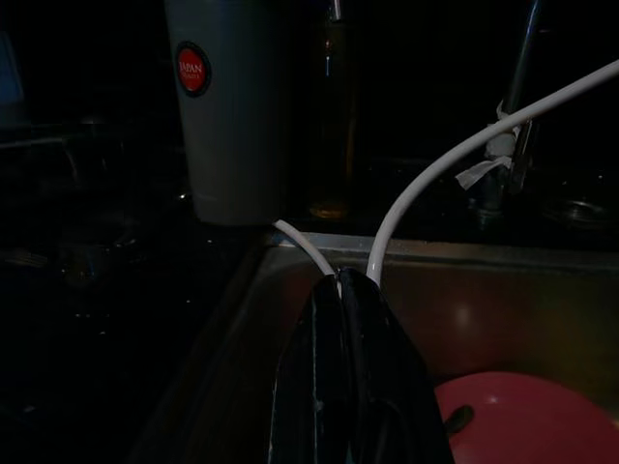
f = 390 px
Question: Pick the farther one: pixel (286, 410) or pixel (340, 159).
Answer: Pixel (340, 159).

Question: Compute the depth of pixel (300, 227) in camera coordinates. Answer in cm.
Answer: 46.4cm.

Question: Pixel (237, 65) further away than pixel (185, 378)?
Answer: Yep.

Question: Looking at this photo, what's the depth of pixel (198, 72) in cm?
Answer: 36.8cm.

Question: How far is pixel (237, 65) to pixel (286, 410) in cm?
Answer: 35.1cm.

Question: Depth of pixel (535, 133) from the viewer in cm?
Answer: 38.1cm.

